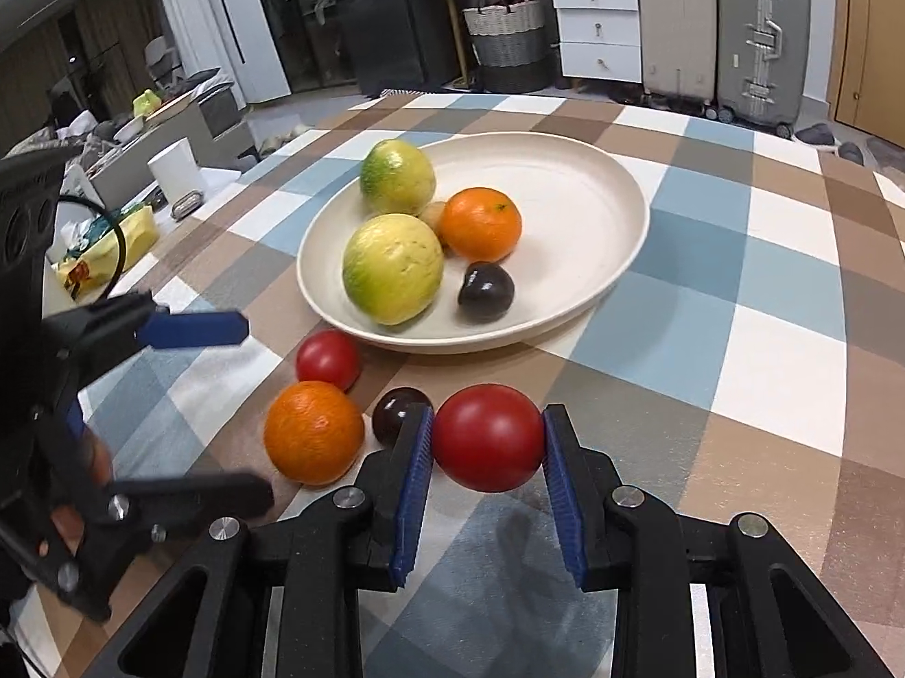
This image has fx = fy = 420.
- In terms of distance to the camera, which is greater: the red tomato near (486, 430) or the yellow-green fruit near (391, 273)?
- The yellow-green fruit, by depth.
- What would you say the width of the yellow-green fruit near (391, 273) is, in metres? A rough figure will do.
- Approximately 0.05 metres.
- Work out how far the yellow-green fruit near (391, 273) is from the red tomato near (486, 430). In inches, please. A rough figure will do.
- Just about 4 inches.
